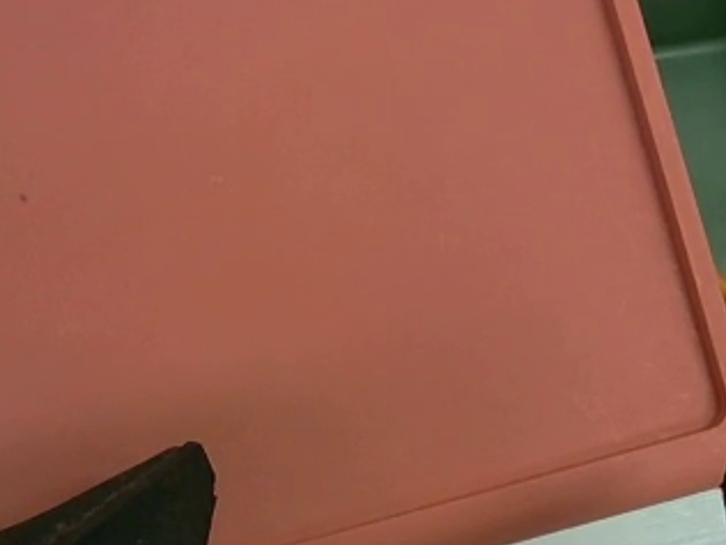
The image puts the red-orange-topped drawer block seen at column 221, row 148 at a depth of 210 millimetres.
Point column 456, row 123 has a depth from the camera of 206 millimetres.
The distance from the camera to point column 598, row 187 comes out to 201 millimetres.
The scene depth at point column 276, row 106 is 210 millimetres.
Point column 485, row 210 is at a depth of 202 millimetres.
Point column 26, row 366 has a depth from the camera of 205 millimetres.
